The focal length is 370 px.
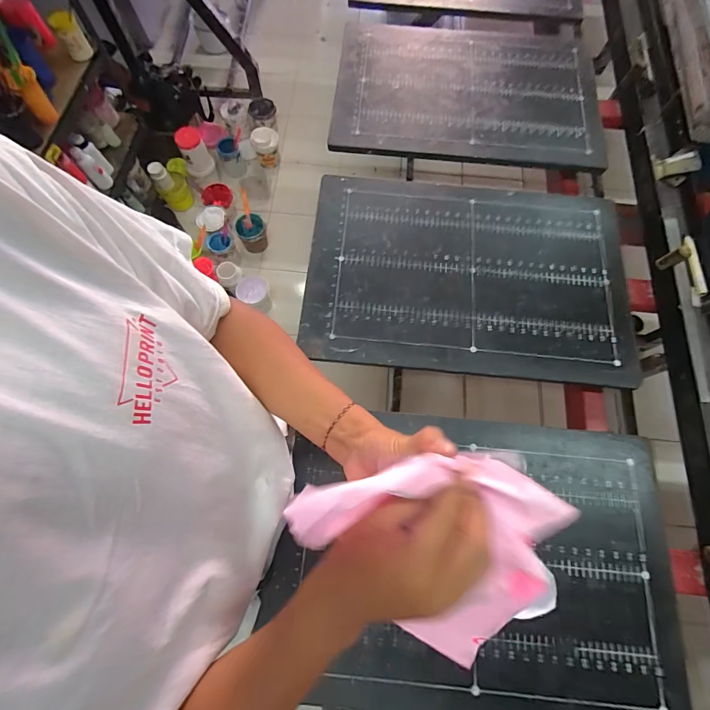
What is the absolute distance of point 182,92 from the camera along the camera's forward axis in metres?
1.503

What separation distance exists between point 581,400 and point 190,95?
1.800m

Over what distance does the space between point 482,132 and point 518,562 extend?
81.0 centimetres

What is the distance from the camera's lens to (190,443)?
288 mm

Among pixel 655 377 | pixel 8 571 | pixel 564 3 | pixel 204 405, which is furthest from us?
pixel 655 377

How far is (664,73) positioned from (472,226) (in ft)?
2.113

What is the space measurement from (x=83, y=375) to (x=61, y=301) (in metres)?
0.043

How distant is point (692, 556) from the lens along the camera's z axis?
55.8cm

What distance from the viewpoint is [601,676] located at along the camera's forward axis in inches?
19.20

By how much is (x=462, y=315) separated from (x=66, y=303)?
0.577 metres

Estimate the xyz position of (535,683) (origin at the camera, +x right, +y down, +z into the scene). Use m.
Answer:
(0.240, 0.437, 0.488)

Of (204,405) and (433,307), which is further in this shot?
(433,307)

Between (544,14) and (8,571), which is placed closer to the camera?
(8,571)

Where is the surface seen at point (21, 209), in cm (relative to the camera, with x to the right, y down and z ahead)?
(-17.4, -7.6, 19.1)

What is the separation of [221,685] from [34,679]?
0.492ft

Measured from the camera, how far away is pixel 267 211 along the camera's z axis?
1631 millimetres

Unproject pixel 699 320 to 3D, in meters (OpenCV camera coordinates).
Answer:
(0.617, -0.062, 0.656)

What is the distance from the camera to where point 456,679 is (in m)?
0.487

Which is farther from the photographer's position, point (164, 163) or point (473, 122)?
point (164, 163)

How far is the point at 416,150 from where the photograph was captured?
29.85 inches

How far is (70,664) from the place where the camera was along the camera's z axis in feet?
0.638

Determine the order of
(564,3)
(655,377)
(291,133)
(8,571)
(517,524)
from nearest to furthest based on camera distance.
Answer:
(8,571)
(517,524)
(564,3)
(655,377)
(291,133)

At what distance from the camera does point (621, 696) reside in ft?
1.588
